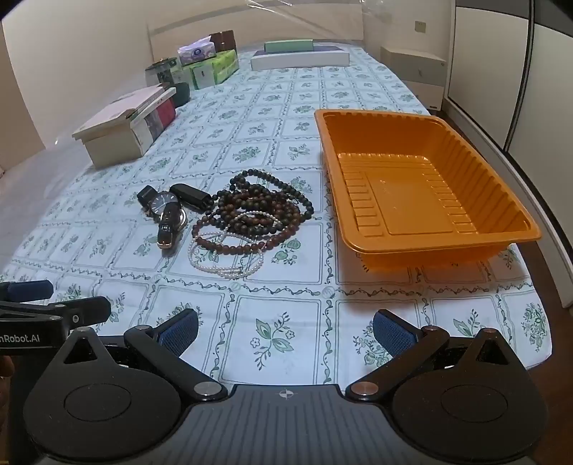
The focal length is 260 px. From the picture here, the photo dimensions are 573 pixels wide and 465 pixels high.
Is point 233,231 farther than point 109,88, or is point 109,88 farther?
point 109,88

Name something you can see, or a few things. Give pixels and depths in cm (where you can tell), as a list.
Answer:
- empty orange tray (515,218): 20.1 cm
- watches (168,211): 28.7 cm
- bench (279,107): 54.5 cm
- cream box (114,139): 44.5 cm
- flat white box (301,59): 77.3 cm
- dark bead strands (258,207)

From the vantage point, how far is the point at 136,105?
439 mm

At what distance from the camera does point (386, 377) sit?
6.0 cm

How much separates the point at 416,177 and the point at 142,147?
0.522 m

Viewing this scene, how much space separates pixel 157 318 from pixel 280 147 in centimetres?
31.8

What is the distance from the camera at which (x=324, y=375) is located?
0.593 feet

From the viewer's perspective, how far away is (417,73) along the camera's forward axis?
1.293 meters

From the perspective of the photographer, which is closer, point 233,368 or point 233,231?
point 233,368

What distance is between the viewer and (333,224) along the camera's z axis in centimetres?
29.0

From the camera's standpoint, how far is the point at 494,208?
9.20 inches

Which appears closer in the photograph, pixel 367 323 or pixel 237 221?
pixel 367 323

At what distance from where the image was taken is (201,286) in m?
0.246

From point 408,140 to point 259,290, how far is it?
1.025ft

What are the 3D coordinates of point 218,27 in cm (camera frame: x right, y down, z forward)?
(-47.6, -155.4, 136.7)

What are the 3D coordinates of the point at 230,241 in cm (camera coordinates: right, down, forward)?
(-6.1, -0.7, 28.9)

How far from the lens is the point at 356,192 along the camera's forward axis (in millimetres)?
317

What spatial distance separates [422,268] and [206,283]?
20.9 centimetres
